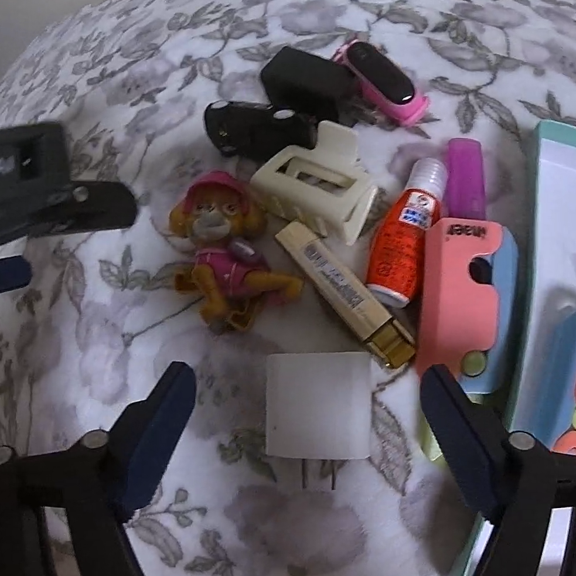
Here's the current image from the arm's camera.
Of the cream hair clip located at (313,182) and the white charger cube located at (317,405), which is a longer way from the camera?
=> cream hair clip
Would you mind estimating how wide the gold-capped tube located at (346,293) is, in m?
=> 0.017
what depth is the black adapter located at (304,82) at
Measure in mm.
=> 174
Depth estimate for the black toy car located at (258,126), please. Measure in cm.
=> 18.3
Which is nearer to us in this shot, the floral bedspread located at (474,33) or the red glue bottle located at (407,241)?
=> red glue bottle
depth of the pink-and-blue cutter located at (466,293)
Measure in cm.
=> 13.0
